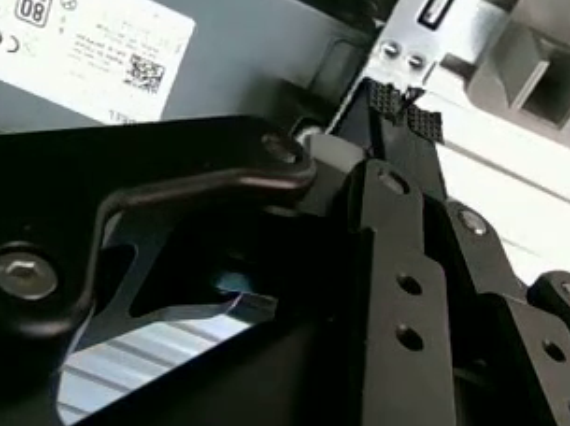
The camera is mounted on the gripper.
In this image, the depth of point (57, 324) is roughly 0.071 m.
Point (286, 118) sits 0.205 m from the camera.
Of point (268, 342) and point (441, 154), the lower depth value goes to point (268, 342).
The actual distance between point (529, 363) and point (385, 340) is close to 0.020 m.
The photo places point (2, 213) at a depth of 0.079 m.
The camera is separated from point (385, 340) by 0.081 m.
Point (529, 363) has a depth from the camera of 0.088 m.
